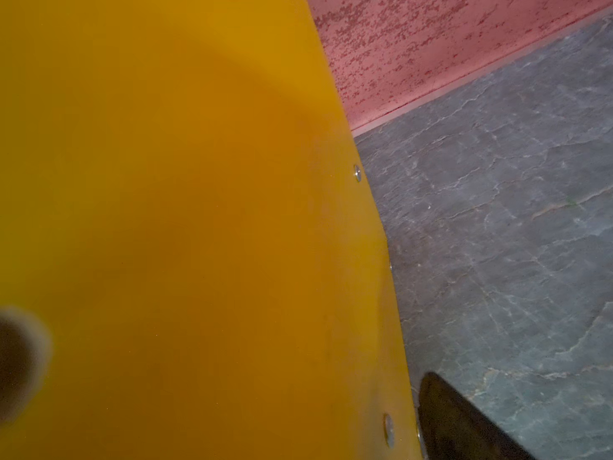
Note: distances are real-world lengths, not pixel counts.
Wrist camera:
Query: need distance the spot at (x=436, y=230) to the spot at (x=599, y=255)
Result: 4.3 in
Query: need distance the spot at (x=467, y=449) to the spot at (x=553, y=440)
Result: 7.6 in
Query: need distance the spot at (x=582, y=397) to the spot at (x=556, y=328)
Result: 1.6 in
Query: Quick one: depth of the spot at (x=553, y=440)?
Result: 7.9 in
